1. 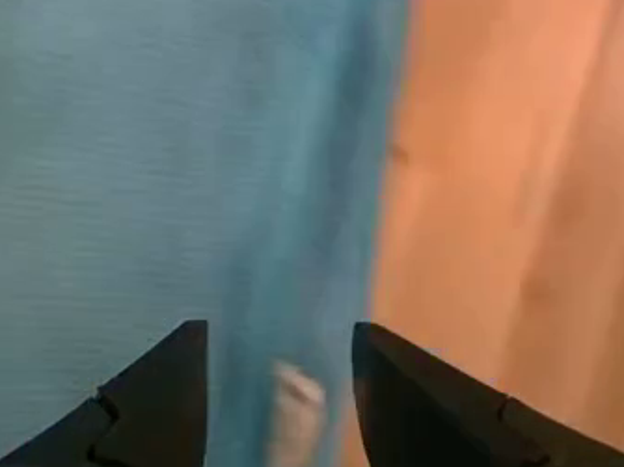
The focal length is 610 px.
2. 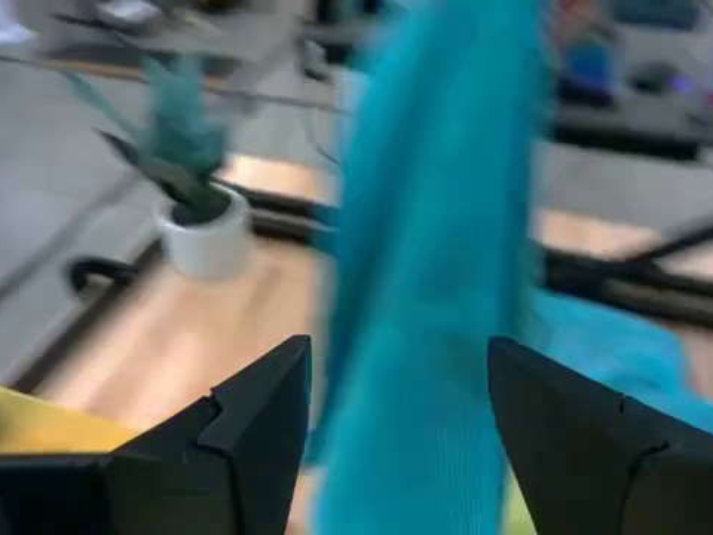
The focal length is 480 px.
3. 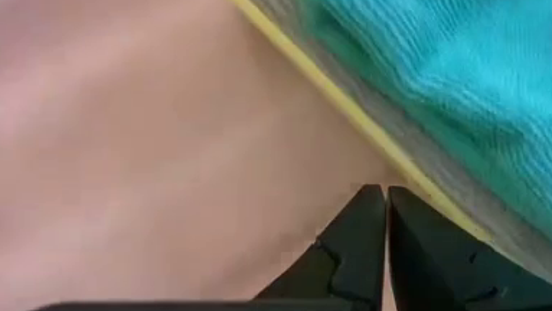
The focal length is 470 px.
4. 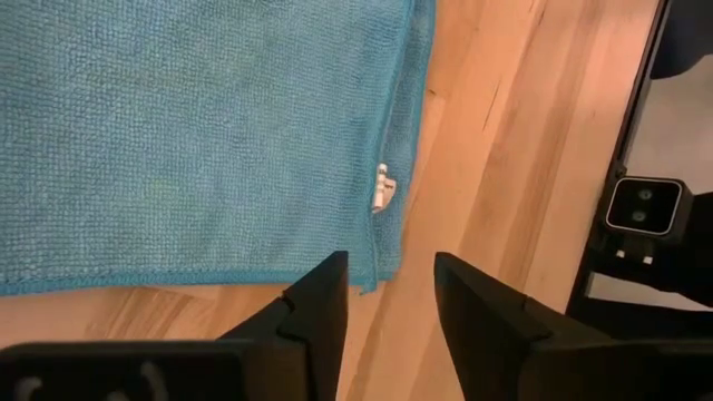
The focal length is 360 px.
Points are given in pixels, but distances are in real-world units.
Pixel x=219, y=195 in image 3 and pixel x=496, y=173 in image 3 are 8.1cm apart.
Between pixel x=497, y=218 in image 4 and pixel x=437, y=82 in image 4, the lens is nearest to pixel x=437, y=82 in image 4.
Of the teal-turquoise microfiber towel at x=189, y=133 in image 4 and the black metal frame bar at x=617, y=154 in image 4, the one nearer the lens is the teal-turquoise microfiber towel.
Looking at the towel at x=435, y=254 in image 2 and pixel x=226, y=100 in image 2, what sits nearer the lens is the towel at x=435, y=254 in image 2.
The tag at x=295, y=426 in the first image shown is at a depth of 14.3cm.
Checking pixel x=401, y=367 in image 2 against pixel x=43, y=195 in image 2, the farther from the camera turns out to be pixel x=43, y=195 in image 2.
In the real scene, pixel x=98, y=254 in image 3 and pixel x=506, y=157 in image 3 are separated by 12.0cm, point to point.
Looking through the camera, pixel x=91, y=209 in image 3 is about 14.6cm away.
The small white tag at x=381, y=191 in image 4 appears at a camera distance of 19.5cm.
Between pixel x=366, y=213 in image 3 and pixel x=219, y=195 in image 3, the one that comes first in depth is pixel x=366, y=213 in image 3.
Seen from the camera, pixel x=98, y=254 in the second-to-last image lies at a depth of 14.7cm.
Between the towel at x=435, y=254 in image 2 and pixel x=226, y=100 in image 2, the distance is 305.8cm.
